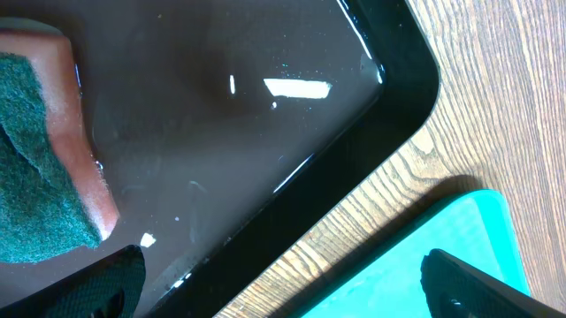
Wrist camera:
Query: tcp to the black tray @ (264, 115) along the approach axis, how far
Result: ~8.5 centimeters.
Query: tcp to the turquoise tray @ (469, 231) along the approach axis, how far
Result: ~14.8 centimeters.
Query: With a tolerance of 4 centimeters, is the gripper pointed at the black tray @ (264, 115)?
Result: Yes.
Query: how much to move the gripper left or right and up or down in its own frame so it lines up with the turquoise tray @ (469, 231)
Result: 18.2 centimeters right, 11.3 centimeters down.
